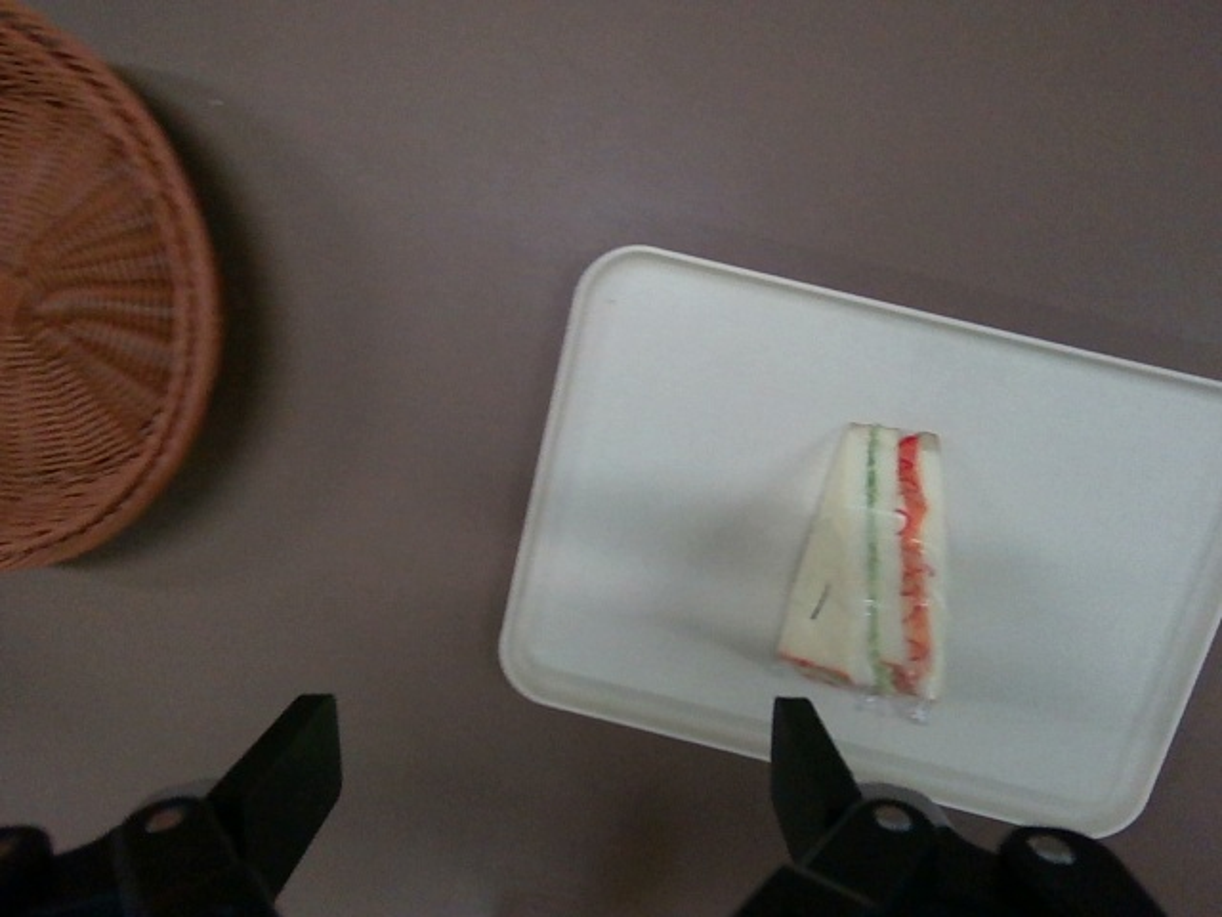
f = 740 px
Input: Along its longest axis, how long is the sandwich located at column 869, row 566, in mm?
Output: approximately 137 mm
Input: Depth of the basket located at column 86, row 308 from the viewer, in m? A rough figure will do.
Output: approximately 0.41 m
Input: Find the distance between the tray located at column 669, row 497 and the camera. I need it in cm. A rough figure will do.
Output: approximately 42 cm
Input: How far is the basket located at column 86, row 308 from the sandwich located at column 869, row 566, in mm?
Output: approximately 446 mm
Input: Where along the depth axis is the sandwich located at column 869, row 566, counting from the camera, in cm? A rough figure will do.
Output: approximately 37 cm
